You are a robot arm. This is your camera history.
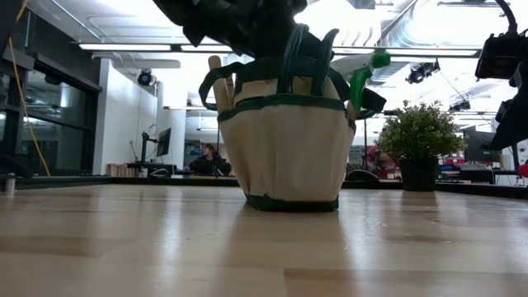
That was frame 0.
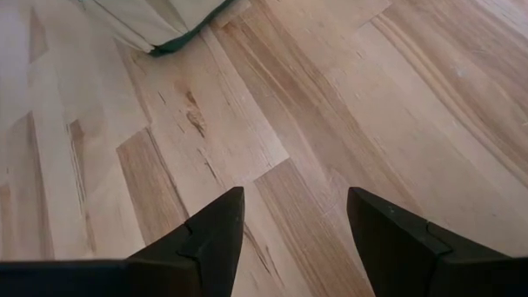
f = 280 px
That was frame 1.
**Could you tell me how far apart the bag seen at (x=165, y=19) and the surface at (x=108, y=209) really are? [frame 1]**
~0.170 m.

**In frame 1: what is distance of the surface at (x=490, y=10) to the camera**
~0.180 m.

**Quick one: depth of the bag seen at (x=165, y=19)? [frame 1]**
~0.236 m.

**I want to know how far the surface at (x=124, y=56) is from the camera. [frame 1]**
~0.300 m.

